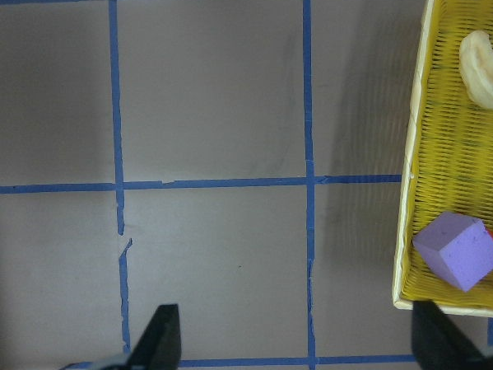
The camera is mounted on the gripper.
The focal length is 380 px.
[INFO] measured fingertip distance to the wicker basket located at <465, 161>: 16.0 inches.
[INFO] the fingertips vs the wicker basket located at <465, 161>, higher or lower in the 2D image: Lower.
